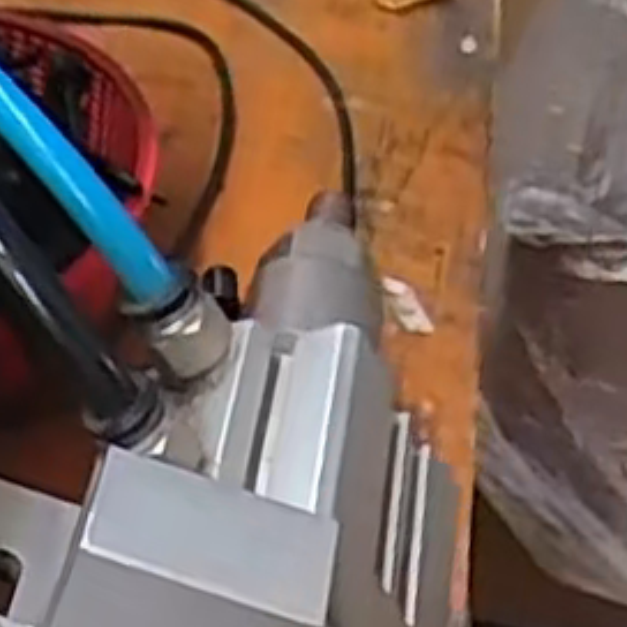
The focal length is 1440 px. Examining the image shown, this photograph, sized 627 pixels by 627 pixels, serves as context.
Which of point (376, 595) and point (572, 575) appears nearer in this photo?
point (376, 595)

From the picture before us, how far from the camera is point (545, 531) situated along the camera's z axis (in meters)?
0.894

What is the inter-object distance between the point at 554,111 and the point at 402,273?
54.7 cm

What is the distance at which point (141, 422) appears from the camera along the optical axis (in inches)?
8.76

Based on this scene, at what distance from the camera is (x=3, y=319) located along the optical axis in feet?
1.071

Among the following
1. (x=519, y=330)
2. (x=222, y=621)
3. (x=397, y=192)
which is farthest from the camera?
(x=519, y=330)

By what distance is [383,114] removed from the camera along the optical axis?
45.4 centimetres

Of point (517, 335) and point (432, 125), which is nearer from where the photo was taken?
point (432, 125)

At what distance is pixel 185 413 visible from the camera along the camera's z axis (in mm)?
247

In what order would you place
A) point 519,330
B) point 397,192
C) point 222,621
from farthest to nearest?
point 519,330 > point 397,192 > point 222,621

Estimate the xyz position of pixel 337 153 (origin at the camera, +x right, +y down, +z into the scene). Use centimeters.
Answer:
(0.7, -4.8, 43.7)

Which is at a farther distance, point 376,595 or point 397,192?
point 397,192

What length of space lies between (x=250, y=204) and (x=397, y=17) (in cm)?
10.7

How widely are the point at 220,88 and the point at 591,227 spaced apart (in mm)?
435

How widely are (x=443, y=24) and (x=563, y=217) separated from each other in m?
0.373

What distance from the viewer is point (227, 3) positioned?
0.488 meters

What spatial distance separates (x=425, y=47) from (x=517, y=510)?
47.7cm

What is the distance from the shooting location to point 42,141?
0.783 ft

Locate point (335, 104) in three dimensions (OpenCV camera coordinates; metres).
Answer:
(0.007, -0.066, 0.454)

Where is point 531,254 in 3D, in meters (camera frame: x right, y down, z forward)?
(0.123, -0.033, 0.829)

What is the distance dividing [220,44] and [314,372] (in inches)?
9.54

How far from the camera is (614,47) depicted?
0.926 m

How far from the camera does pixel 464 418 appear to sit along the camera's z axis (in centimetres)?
36.5
